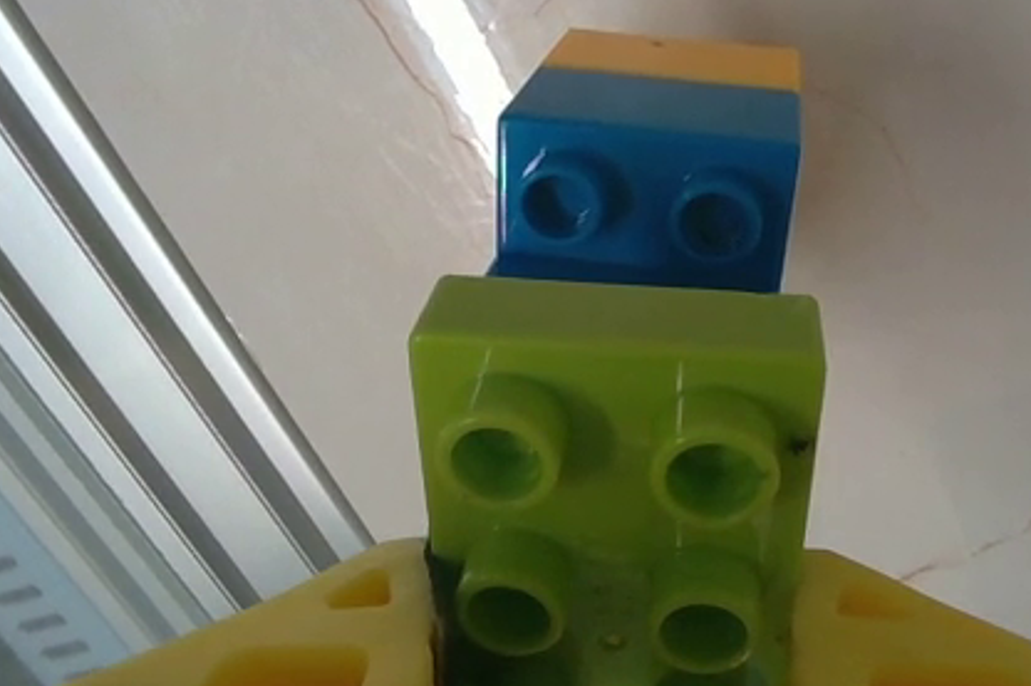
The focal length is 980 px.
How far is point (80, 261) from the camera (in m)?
0.22
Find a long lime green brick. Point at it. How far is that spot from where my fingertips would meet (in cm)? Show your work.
Where the fingertips would meet: at (616, 600), depth ≈ 9.4 cm
Long lime green brick: at (620, 432), depth ≈ 7.6 cm
Ahead = object depth − fingertip depth = 7.6 − 9.4 = -1.8 cm
Right of the fingertips ≈ 0.0 cm
Down from the fingertips ≈ -2.0 cm
Total distance = √(ahead² + right² + down²) = √((-1.8)² + 0.0² + (-2.0)²) = 2.7 cm
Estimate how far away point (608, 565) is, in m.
0.08
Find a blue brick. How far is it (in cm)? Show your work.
Position in the image: (638, 179)
Edge pixels: (499, 170), (793, 188)
Size in the image = √((793 − 499)² + (188 − 170)²) = 295 px
Physical size ≈ 3.1 cm
Distance = focal length × physical size ÷ size in the image = 980 × 3.1 ÷ 295 = 10.3 cm
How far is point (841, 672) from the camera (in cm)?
6.9
